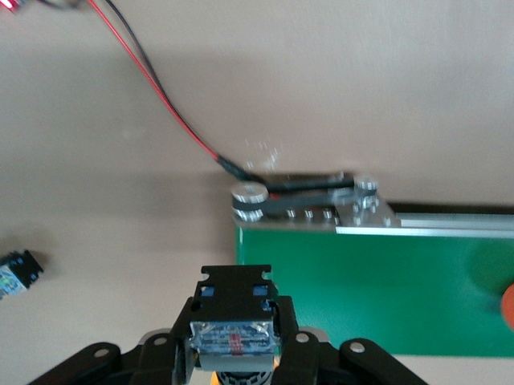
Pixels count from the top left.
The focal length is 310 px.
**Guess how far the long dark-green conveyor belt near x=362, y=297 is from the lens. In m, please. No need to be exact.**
0.28 m

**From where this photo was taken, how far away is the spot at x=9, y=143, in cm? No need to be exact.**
28 cm

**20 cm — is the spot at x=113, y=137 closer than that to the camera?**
No

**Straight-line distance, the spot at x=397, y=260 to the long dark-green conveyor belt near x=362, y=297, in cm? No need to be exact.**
5 cm

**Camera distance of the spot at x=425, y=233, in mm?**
249 mm

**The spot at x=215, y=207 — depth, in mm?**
313 mm

